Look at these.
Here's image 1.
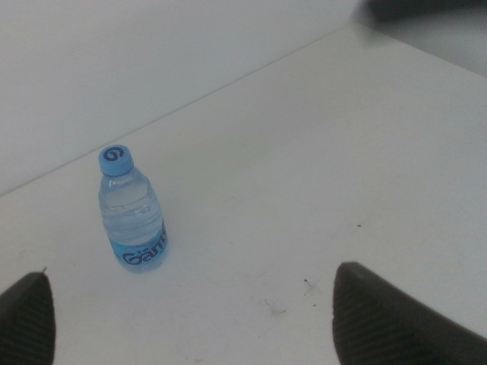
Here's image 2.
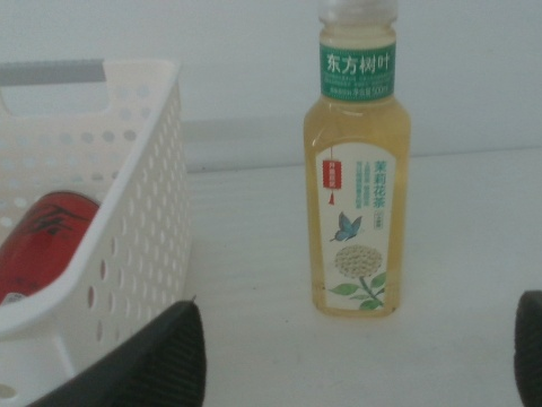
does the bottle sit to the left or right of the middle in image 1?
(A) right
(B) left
(B)
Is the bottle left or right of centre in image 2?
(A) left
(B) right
(B)
